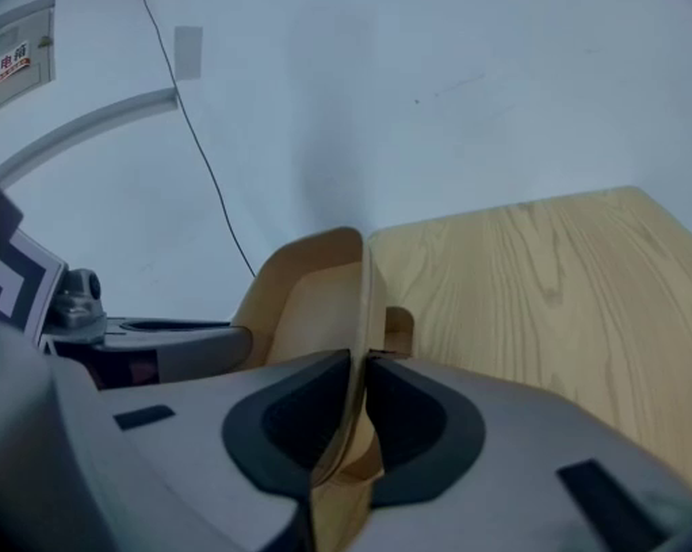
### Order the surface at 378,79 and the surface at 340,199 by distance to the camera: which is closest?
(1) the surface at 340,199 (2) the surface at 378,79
2

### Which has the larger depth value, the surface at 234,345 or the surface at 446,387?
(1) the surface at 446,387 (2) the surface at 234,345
2

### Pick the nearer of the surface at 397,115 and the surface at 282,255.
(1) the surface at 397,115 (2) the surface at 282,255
2

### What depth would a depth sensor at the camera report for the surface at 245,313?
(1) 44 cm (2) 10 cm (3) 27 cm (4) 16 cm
4

